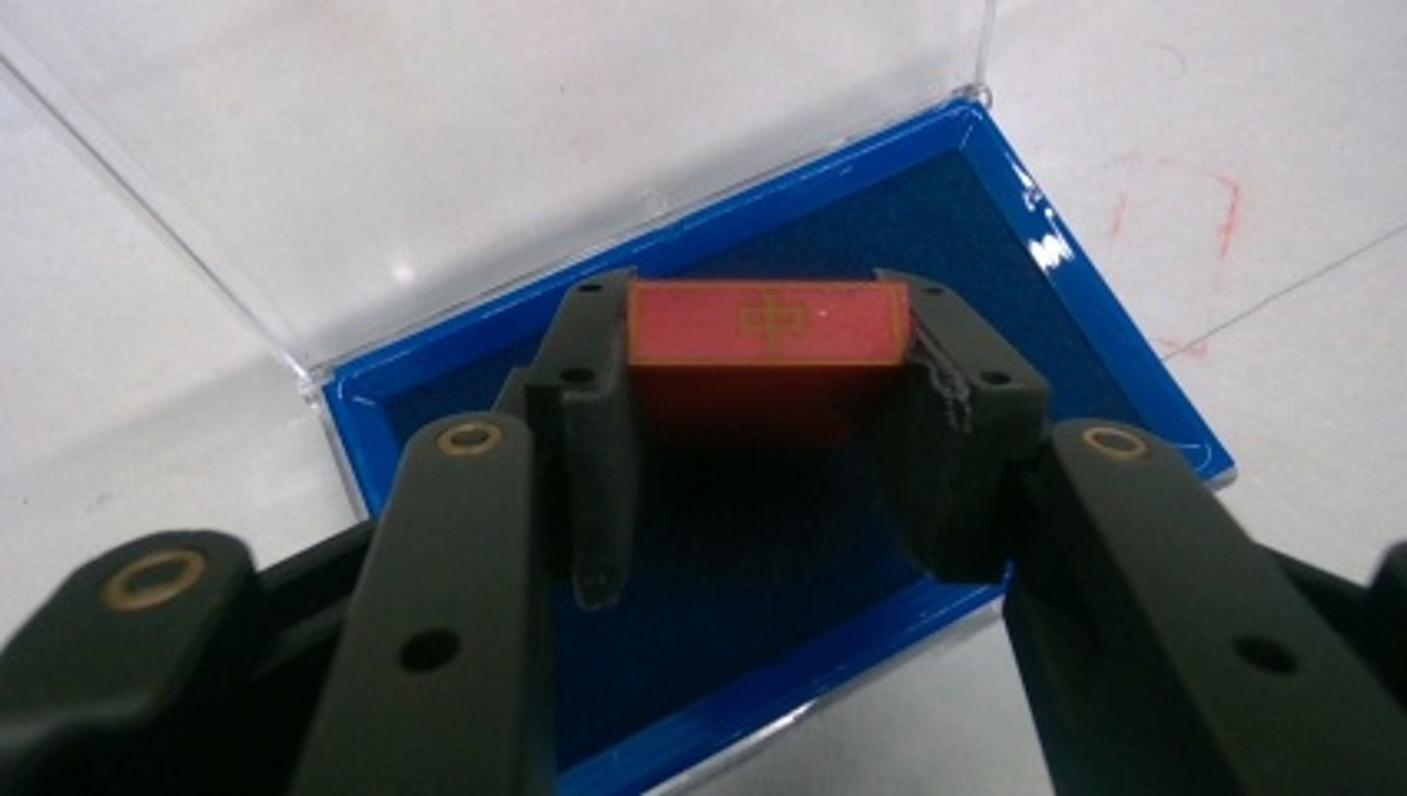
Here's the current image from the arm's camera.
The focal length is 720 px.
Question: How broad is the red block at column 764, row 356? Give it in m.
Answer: 0.035 m

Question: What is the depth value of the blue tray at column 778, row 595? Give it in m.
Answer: 0.113 m

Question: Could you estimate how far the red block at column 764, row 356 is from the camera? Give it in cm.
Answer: 9.3 cm

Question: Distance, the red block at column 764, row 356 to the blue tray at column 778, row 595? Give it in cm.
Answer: 4.2 cm

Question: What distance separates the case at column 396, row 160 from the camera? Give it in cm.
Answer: 15.1 cm

